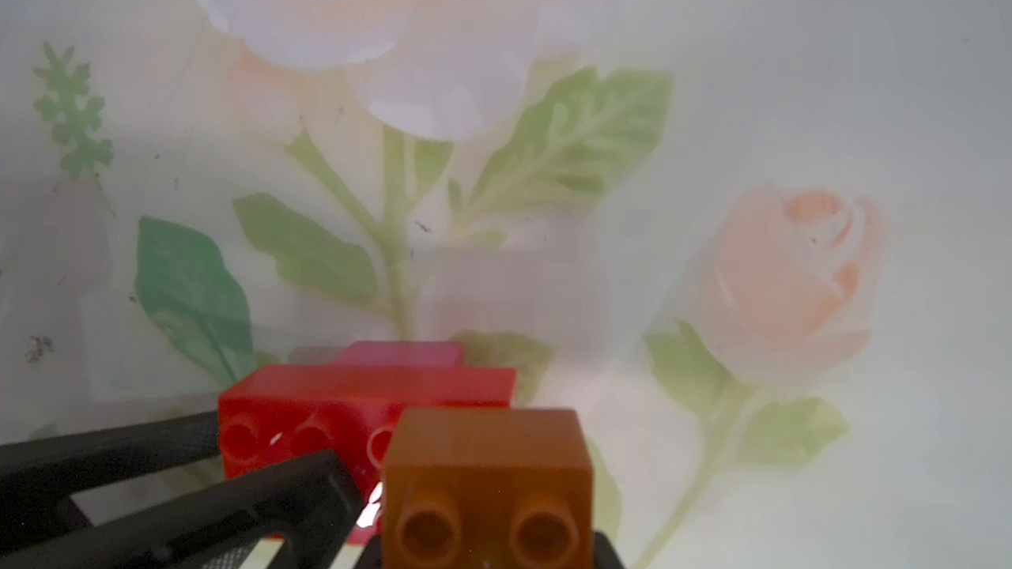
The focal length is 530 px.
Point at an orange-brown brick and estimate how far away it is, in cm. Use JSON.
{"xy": [485, 473], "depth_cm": 7.9}
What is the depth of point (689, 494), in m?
0.146
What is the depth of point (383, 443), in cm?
11.4
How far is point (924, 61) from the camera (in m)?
0.126
